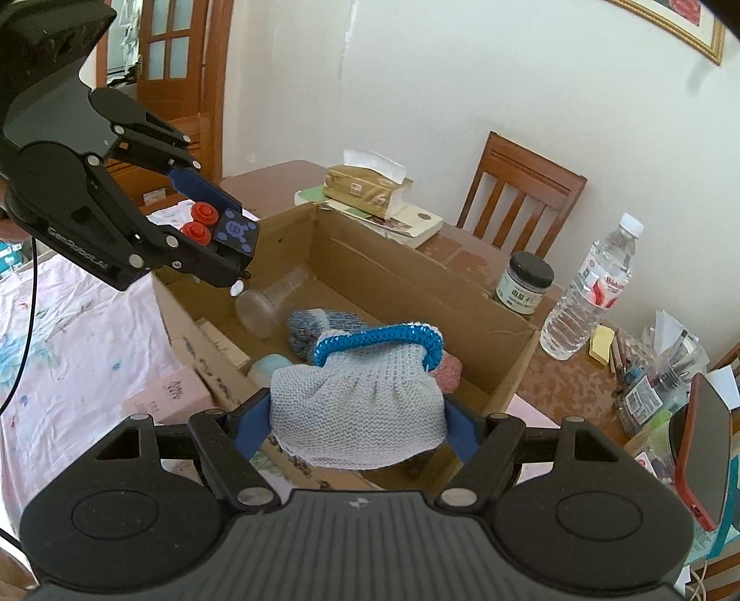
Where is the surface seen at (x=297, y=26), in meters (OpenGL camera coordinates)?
(-0.305, 1.446, -1.239)

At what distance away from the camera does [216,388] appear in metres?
0.27

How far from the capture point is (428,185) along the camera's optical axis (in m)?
1.32

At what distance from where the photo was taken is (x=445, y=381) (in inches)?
12.70

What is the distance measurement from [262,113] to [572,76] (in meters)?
1.60

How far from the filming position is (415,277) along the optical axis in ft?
1.17

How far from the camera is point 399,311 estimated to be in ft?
1.28

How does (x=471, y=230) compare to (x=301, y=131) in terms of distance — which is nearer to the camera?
(x=471, y=230)

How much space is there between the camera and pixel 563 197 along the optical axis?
961 millimetres

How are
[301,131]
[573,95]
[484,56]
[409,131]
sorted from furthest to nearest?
1. [301,131]
2. [409,131]
3. [484,56]
4. [573,95]

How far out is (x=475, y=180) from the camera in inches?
44.74

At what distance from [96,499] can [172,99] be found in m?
2.54

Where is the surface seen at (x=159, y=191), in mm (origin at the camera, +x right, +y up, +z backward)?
(-445, 281, -641)

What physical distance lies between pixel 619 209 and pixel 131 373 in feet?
4.41

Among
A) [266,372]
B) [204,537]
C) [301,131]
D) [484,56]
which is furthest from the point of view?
[301,131]

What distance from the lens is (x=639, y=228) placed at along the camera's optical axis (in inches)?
11.72

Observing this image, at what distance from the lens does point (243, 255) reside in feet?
0.66

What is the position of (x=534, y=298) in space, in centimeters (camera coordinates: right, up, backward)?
(25.3, 2.6, -44.9)

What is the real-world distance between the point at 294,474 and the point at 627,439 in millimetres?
421

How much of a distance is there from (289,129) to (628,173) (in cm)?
159.5

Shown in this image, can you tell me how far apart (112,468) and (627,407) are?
1.681 ft

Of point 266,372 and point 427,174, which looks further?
point 427,174

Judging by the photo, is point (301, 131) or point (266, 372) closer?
point (266, 372)
